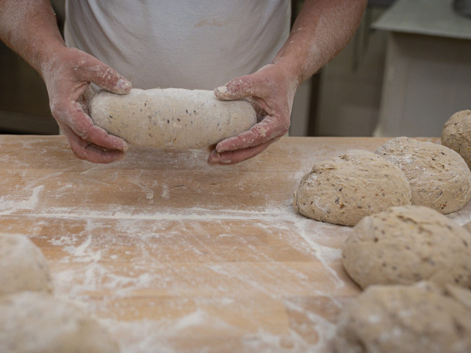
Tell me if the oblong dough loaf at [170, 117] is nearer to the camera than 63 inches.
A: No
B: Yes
B: Yes
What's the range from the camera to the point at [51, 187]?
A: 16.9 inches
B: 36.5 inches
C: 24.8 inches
B: 36.5 inches
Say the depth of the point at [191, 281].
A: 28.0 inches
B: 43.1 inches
A: 28.0 inches
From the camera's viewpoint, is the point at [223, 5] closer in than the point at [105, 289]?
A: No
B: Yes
A: No
